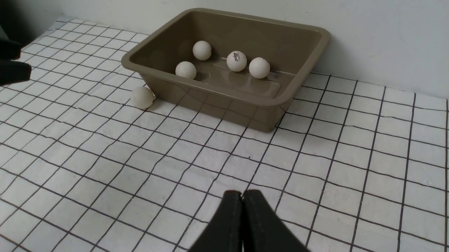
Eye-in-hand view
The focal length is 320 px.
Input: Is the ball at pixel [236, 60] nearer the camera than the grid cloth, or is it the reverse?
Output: I'd say the grid cloth.
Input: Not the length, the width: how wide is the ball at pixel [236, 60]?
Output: The ball at pixel [236, 60]: about 41 millimetres.
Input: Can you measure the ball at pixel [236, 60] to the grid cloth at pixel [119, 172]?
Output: Estimated: 301 millimetres.
